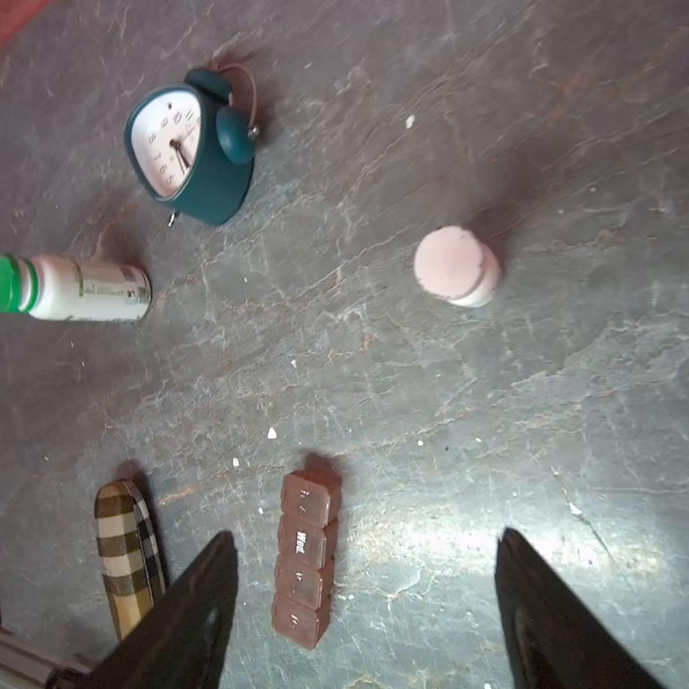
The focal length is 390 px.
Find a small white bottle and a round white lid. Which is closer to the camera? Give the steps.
Small white bottle: pixel (52, 288), depth ~ 30.1 cm
Round white lid: pixel (450, 250), depth ~ 17.6 cm
Compare the depths: 17.6 < 30.1
Answer: round white lid
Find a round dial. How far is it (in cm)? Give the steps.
Location: (167, 120)
Edges: (159, 195), (169, 91)
Size in the image = sqrt((169 - 159)**2 + (195 - 91)**2) = 104 px
Actual size ~ 7.4 cm
Distance from the camera = focal length * actual size / size in the image = 390 * 7.4 / 104 = 27.8 cm
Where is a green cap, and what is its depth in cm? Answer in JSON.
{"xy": [6, 290], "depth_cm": 28.8}
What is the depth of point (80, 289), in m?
0.318
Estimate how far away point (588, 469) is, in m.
0.219
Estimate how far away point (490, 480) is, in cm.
24.2
